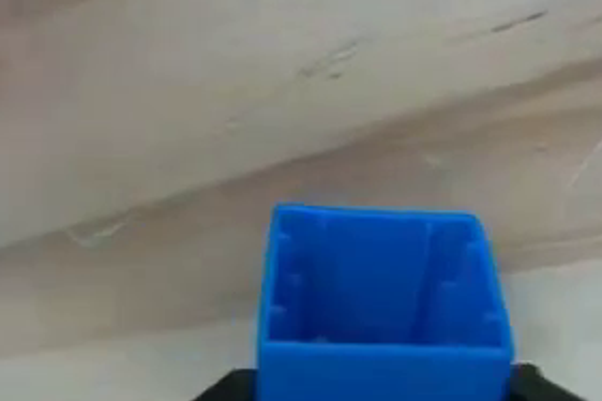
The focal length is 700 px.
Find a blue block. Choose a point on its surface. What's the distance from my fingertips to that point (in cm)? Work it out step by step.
Where the fingertips would meet: pixel (374, 394), depth: about 11.0 cm
Blue block: pixel (382, 322), depth: about 11.3 cm
Forward = object depth - fingertip depth = 11.3 - 11.0 = 0.3 cm
Right of the fingertips: about 0.2 cm
Down from the fingertips: about -1.1 cm
Total distance = sqrt(forward^2 + right^2 + down^2) = sqrt(0.3^2 + 0.2^2 + (-1.1)^2) = 1.2 cm
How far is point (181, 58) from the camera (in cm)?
9.5
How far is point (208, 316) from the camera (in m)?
0.123
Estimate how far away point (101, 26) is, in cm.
9.2
